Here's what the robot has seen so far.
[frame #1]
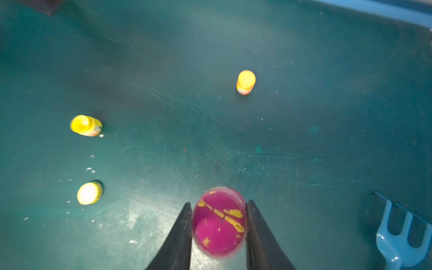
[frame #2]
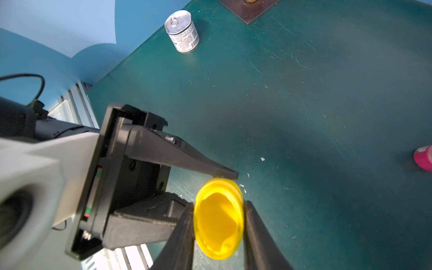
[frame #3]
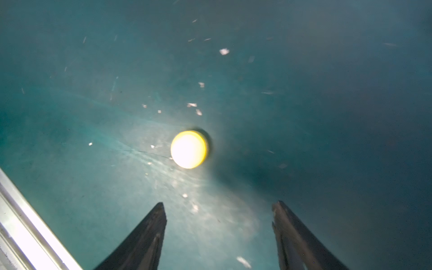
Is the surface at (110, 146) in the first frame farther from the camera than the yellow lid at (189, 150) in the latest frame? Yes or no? yes
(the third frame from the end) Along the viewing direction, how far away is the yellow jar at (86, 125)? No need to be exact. 0.28 metres
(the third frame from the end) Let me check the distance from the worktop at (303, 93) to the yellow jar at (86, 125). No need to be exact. 0.43 metres
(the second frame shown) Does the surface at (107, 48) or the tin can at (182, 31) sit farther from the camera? the surface at (107, 48)
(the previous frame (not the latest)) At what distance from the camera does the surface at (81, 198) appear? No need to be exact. 0.11 metres
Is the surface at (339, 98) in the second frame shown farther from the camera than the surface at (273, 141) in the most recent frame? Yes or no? yes
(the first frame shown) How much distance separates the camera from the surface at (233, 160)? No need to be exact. 0.29 metres
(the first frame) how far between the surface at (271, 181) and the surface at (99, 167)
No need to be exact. 0.33 metres
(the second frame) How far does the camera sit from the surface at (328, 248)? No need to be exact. 0.22 metres
